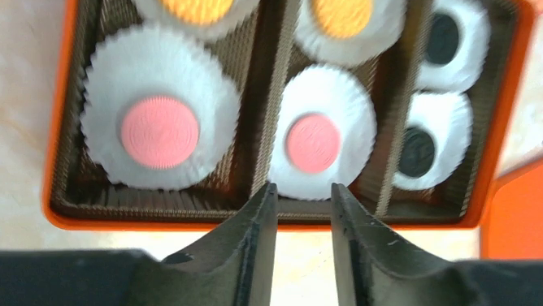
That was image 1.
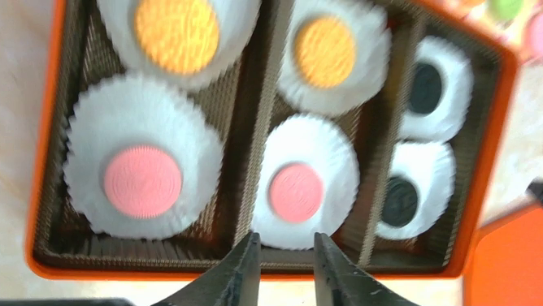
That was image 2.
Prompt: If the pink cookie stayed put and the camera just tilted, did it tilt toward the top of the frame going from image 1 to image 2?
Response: yes

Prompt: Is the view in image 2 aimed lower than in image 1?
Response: no

